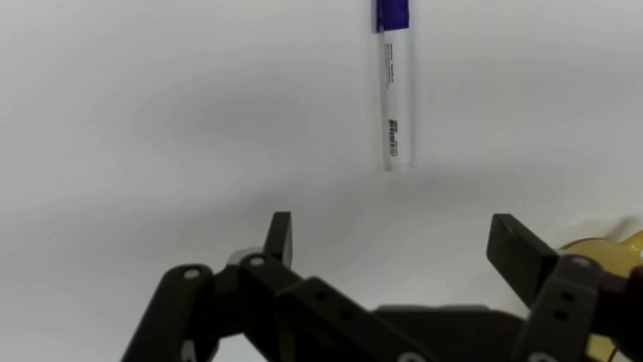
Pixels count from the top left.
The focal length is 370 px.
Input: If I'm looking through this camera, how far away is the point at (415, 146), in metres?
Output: 0.265 metres.
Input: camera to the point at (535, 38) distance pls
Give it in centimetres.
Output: 24.5 centimetres.
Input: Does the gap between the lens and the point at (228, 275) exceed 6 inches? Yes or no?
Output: No.
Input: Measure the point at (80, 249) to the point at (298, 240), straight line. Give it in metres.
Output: 0.157 metres.
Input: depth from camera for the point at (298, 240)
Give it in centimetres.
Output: 28.4 centimetres.
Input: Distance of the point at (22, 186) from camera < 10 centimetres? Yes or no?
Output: No.
